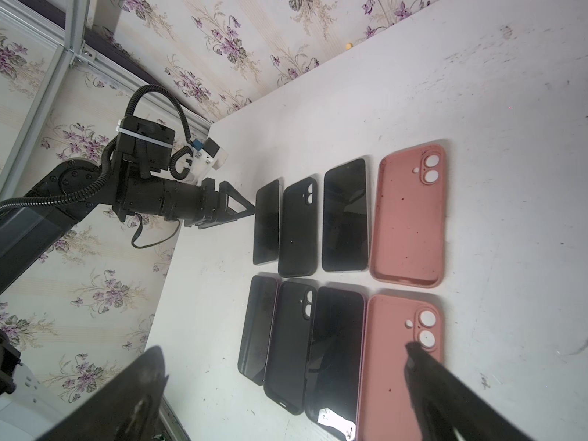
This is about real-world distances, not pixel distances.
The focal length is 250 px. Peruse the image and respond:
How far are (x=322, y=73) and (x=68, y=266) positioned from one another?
29.97 inches

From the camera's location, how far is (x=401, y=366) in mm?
258

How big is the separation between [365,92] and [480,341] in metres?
0.339

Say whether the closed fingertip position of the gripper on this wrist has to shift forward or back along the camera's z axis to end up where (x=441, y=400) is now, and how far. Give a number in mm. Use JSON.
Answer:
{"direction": "back", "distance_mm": 17}

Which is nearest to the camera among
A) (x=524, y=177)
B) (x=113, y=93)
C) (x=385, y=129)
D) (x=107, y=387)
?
(x=107, y=387)

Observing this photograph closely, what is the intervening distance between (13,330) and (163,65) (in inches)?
28.64

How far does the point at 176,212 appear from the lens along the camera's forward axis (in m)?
0.376

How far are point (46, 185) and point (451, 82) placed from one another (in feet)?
1.622

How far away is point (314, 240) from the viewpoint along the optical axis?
1.235ft

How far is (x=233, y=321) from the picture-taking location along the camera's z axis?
17.95 inches

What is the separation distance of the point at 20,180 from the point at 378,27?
82.7 centimetres

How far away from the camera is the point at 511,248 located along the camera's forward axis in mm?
229

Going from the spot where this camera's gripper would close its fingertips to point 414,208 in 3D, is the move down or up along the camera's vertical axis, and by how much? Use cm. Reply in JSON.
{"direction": "up", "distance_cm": 6.3}

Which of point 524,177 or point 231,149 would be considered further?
point 231,149

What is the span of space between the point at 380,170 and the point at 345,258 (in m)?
0.117

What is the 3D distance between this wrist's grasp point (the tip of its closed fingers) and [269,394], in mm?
311

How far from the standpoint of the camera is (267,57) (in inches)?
21.89

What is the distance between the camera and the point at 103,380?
665 millimetres

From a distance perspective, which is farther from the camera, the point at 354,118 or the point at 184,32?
the point at 184,32

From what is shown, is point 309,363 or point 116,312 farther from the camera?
point 116,312

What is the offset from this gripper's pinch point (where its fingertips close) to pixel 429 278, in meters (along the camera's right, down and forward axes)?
(0.144, 0.006, 0.169)

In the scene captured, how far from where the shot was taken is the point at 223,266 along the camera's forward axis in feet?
1.742

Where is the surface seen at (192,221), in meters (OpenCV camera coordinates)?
(-0.171, 0.001, 0.405)

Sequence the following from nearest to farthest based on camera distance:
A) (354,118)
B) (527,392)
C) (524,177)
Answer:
(527,392) → (524,177) → (354,118)

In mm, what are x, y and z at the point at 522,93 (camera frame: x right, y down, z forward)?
(225, -117, 258)

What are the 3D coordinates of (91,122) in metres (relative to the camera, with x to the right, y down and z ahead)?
(-0.556, -0.251, 0.642)

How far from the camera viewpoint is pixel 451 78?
1.017 ft
